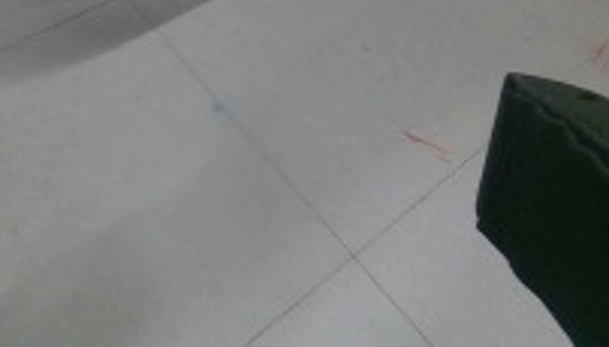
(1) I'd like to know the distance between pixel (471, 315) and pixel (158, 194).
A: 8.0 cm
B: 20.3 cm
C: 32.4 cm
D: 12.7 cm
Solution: A
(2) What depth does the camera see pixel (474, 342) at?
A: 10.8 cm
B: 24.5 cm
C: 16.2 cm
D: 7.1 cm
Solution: C
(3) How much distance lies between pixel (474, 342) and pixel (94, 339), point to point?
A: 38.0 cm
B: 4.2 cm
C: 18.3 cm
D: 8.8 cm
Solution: D
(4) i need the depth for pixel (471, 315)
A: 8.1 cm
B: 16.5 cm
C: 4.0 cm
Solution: B
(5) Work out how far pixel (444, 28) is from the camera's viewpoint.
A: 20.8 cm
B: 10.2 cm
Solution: A
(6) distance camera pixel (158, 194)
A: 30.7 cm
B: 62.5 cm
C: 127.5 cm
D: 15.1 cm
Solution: D
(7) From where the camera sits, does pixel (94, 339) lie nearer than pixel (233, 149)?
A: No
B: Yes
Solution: B
